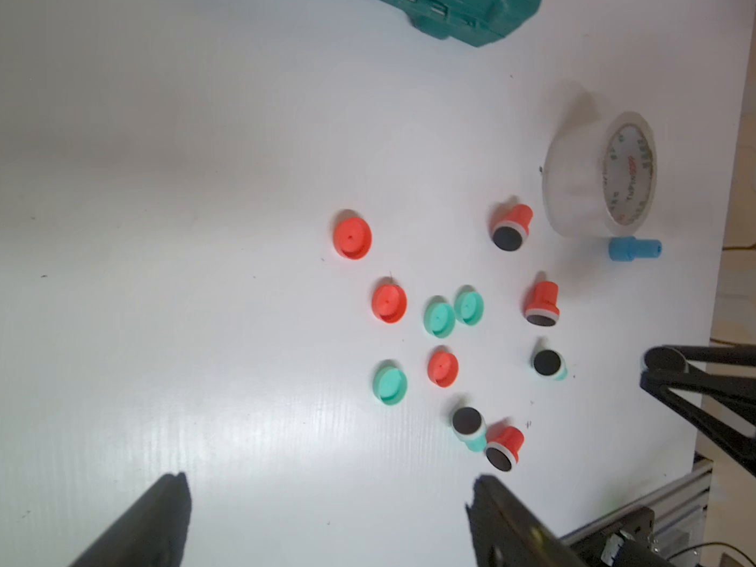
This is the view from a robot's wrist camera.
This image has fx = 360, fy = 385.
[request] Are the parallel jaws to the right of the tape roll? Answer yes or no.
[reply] No.
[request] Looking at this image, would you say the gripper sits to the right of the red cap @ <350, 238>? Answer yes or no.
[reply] No.
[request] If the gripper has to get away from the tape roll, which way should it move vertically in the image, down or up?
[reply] Down.
